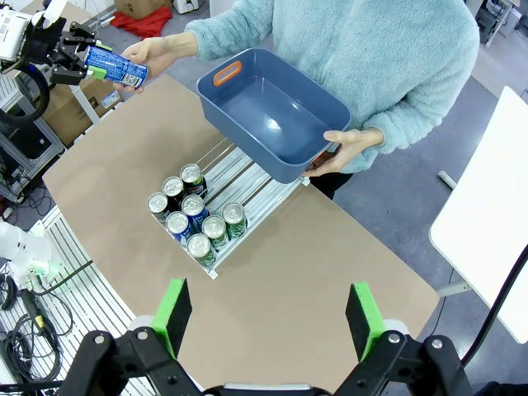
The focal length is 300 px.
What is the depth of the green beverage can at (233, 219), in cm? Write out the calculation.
Actual size ≈ 4.5 cm
Opposite edges: (225, 222), (245, 217)
Size in the image = sqrt((245 - 225)^2 + (222 - 217)^2) = 21 px
Depth = focal length * actual size / size in the image = 300 * 4.5 / 21 = 64.3 cm
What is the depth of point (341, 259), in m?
0.754
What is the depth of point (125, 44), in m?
2.304
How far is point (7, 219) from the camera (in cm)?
164.8
